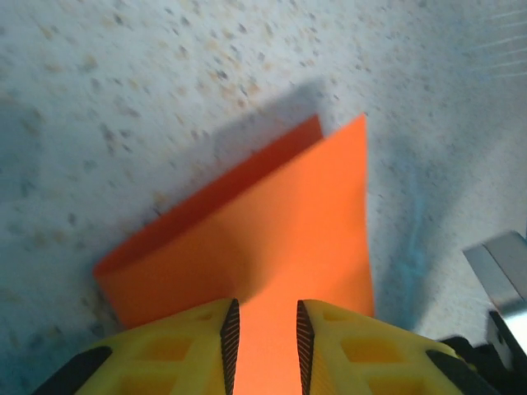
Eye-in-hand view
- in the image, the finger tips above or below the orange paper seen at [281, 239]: below
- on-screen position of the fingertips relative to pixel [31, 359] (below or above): above
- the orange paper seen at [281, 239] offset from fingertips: right 0.2 inches; up 0.3 inches; forward 1.1 inches
